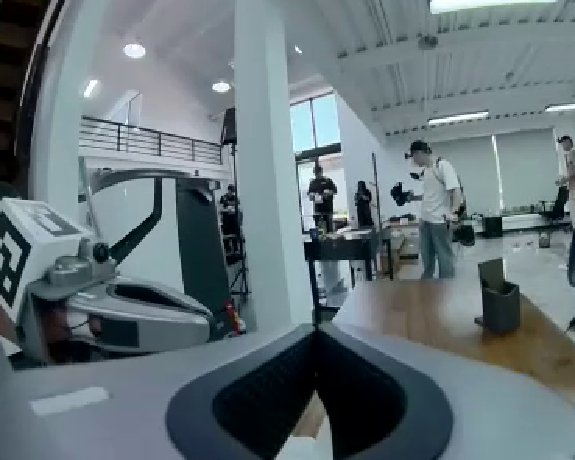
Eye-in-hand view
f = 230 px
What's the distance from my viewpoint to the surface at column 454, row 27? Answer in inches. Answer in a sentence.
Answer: The surface at column 454, row 27 has a depth from the camera of 63.0 in.
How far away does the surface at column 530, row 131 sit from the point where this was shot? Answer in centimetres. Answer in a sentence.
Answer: From where the picture was taken, the surface at column 530, row 131 is about 320.6 cm away.
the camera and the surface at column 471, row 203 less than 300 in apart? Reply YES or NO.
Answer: YES
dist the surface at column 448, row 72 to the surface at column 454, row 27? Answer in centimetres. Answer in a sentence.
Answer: The direct distance between the surface at column 448, row 72 and the surface at column 454, row 27 works out to 107.5 cm.
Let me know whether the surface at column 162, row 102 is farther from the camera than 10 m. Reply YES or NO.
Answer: NO
